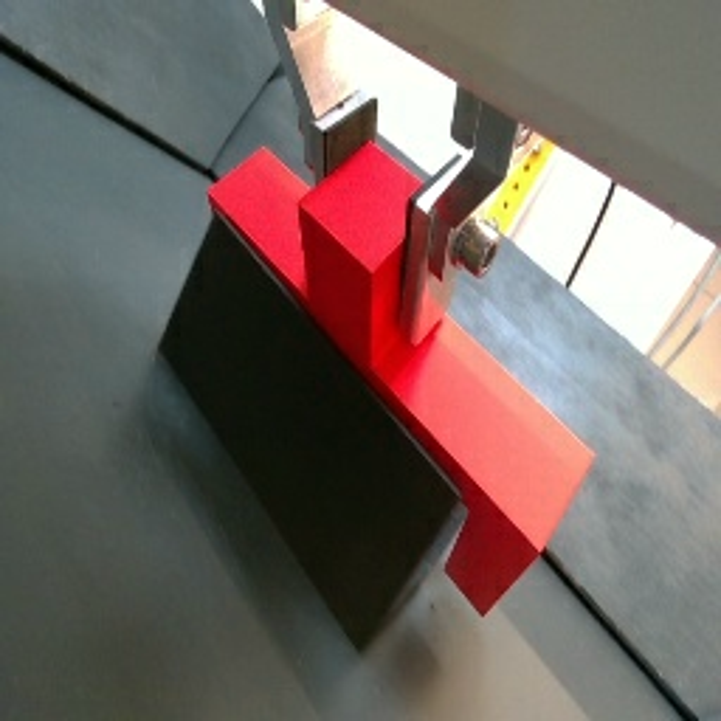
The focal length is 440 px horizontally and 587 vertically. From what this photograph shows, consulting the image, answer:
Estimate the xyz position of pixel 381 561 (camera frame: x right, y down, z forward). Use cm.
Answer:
(0.9, 4.4, 13.1)

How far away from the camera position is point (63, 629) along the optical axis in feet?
0.278

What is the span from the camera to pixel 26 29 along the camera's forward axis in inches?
12.80

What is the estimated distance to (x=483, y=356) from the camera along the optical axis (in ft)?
0.470

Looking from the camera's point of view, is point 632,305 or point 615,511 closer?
point 615,511

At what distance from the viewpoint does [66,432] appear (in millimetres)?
118

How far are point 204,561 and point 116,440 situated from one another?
0.039 meters

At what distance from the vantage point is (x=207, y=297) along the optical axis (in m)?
0.168

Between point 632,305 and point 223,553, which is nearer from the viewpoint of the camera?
point 223,553

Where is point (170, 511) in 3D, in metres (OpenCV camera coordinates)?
(-0.051, 0.031, 0.124)

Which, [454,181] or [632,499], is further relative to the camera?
[632,499]

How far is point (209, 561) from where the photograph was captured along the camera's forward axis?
4.73 inches

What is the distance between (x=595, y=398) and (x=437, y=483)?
317 mm

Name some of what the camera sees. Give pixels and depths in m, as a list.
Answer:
- fixture [297,454]: 0.147 m

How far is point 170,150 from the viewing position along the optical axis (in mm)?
445

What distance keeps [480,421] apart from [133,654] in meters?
0.099

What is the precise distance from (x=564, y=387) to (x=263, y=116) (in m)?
0.417

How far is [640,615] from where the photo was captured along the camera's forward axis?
0.301m
